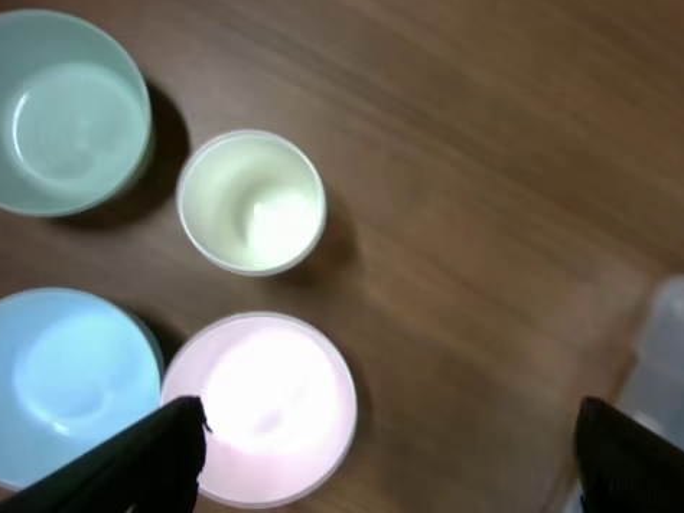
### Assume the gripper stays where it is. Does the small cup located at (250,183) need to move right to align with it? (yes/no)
yes

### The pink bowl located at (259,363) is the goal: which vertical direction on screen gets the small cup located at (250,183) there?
down

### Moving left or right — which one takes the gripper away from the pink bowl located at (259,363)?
right

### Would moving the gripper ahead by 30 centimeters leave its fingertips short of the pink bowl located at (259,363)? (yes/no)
no

